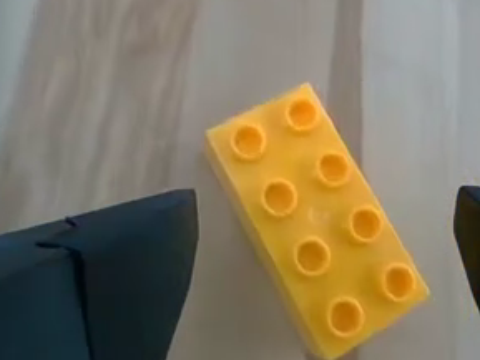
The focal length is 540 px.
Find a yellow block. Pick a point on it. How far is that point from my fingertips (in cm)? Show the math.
Where the fingertips would meet: at (329, 213), depth ≈ 11.0 cm
Yellow block: at (337, 262), depth ≈ 13.2 cm
Forward = object depth - fingertip depth = 13.2 - 11.0 = 2.2 cm
Right of the fingertips ≈ 0.4 cm
Down from the fingertips ≈ 1.6 cm
Straight-line distance = sqrt(forward^2 + right^2 + down^2) = sqrt(2.2^2 + 0.4^2 + 1.6^2) = 2.7 cm
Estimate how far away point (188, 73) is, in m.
0.161
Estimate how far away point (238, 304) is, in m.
0.145
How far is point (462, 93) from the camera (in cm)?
17.7
